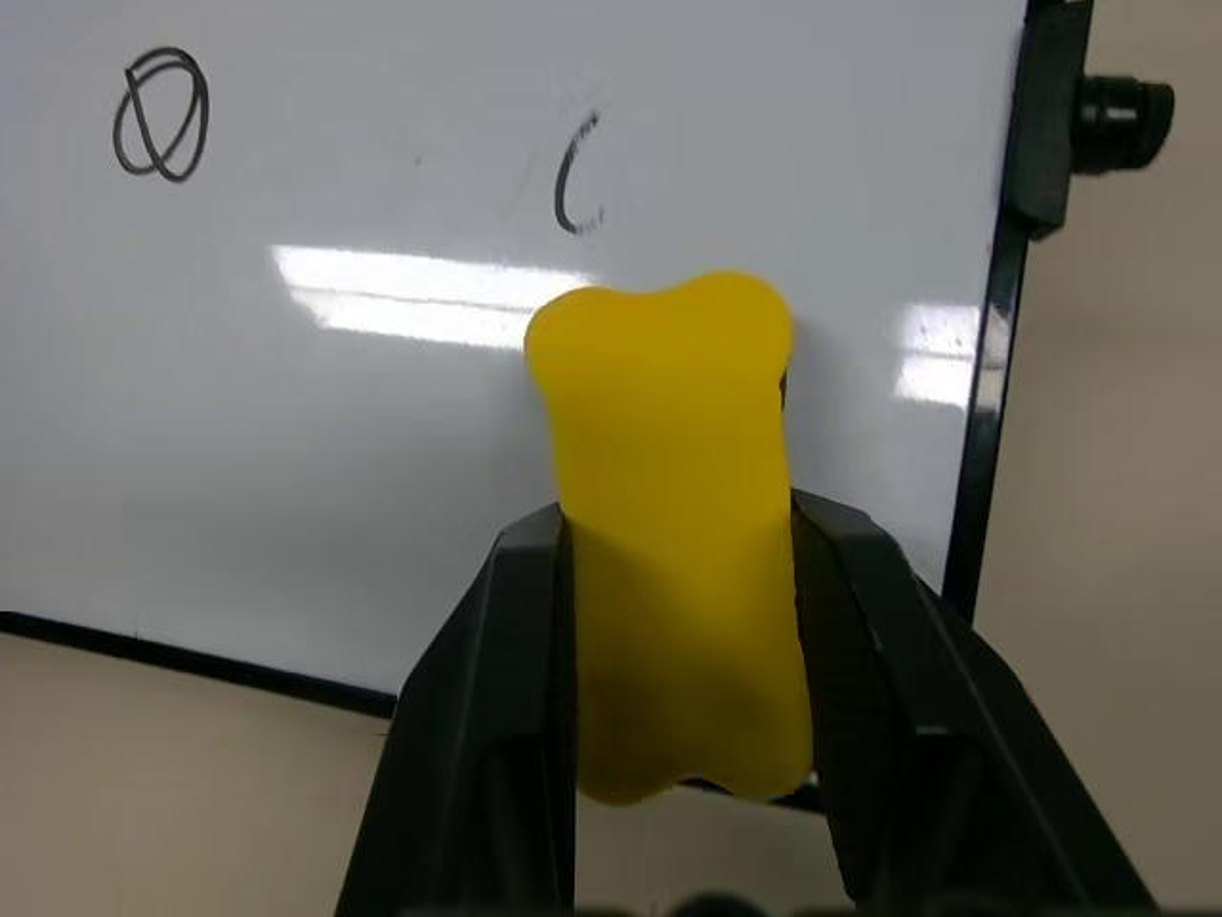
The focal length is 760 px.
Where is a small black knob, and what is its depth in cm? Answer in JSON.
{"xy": [1127, 100], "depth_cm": 10.4}
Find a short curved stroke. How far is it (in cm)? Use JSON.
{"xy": [562, 184], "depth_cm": 12.0}
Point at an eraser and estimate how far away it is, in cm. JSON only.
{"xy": [673, 554], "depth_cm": 9.1}
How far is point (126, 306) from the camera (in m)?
0.13
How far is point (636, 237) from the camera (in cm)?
11.9
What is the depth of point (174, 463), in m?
0.13
